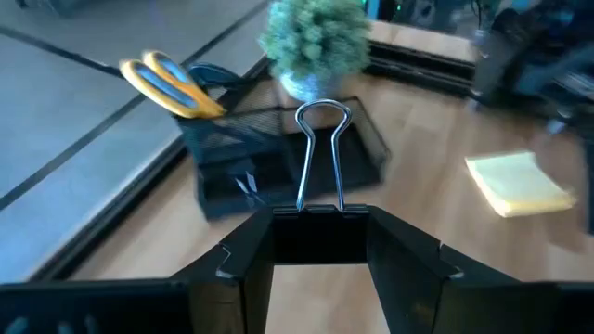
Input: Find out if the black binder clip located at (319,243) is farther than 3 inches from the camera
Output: yes
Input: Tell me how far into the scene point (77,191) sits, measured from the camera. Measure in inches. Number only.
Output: 56.1
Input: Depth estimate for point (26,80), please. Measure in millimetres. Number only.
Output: 2022
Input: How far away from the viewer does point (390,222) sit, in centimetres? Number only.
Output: 9.1
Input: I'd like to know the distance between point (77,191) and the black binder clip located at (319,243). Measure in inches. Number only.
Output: 67.0
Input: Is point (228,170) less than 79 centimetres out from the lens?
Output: yes
